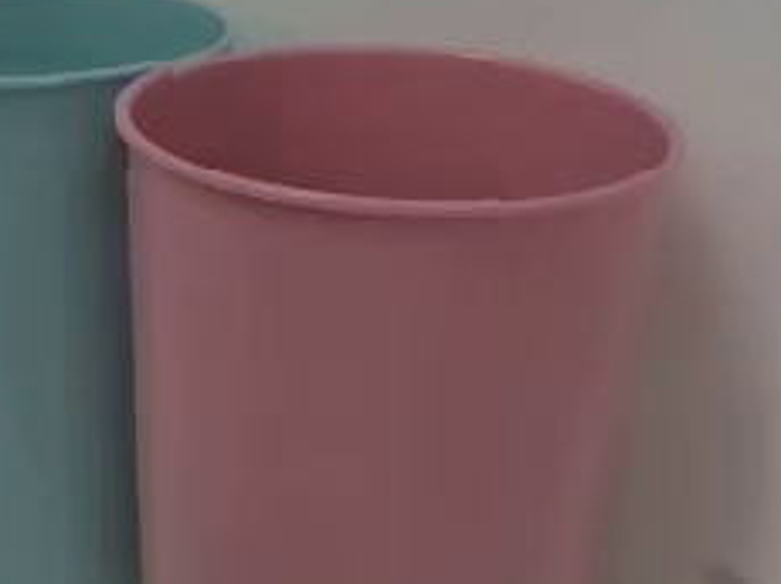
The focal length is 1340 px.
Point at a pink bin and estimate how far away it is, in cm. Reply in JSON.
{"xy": [382, 368], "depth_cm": 34.2}
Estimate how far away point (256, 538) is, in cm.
37.9
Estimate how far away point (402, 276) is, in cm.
32.7
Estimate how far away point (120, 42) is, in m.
0.543
